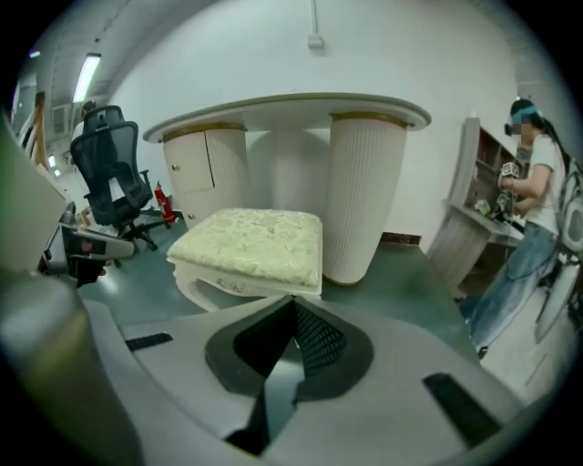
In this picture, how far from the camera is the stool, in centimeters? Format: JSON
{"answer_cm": 26.8}
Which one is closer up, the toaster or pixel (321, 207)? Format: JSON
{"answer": null}
